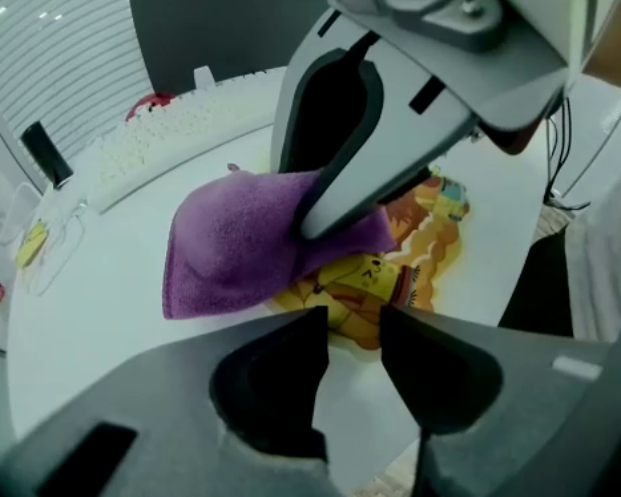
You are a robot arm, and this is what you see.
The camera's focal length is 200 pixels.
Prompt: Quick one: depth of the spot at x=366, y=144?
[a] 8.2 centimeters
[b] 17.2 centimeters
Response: a

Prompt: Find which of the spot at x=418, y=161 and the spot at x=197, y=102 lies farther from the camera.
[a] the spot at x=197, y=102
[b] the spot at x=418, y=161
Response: a

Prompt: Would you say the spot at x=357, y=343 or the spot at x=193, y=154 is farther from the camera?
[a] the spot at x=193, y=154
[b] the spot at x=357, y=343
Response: a

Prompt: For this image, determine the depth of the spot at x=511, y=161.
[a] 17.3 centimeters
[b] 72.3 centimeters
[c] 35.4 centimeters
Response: a

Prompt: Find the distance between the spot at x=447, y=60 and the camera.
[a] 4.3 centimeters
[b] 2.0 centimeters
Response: a

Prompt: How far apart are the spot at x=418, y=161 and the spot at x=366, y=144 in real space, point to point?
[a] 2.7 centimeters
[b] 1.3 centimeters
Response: a

